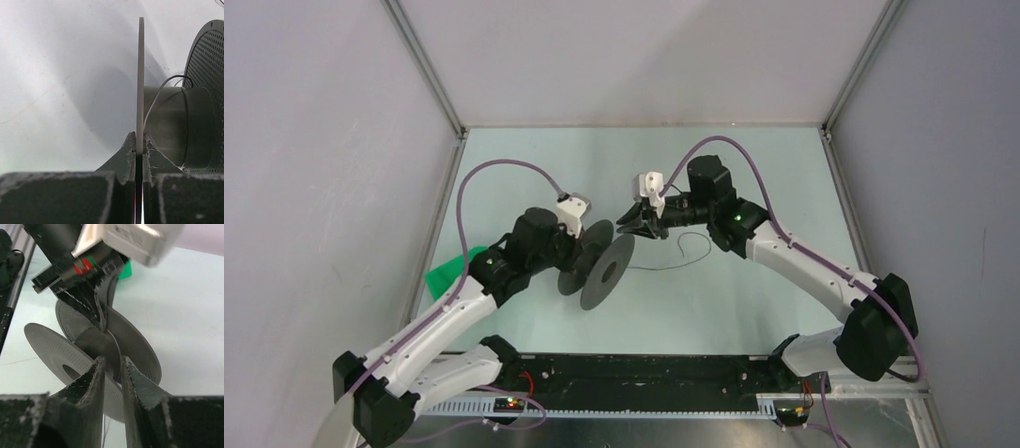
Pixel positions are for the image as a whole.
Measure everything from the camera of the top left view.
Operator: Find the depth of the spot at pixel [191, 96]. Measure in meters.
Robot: Roughly 0.161 meters from the viewpoint.
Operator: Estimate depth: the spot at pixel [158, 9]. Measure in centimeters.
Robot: Depth: 31.9 centimeters.
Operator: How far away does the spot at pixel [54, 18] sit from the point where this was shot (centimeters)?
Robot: About 33.7 centimeters from the camera.
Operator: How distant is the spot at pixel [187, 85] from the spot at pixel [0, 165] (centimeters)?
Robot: Roughly 29.7 centimeters.
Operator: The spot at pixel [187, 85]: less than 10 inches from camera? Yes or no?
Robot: Yes
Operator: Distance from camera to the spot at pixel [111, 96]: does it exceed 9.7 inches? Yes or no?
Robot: Yes
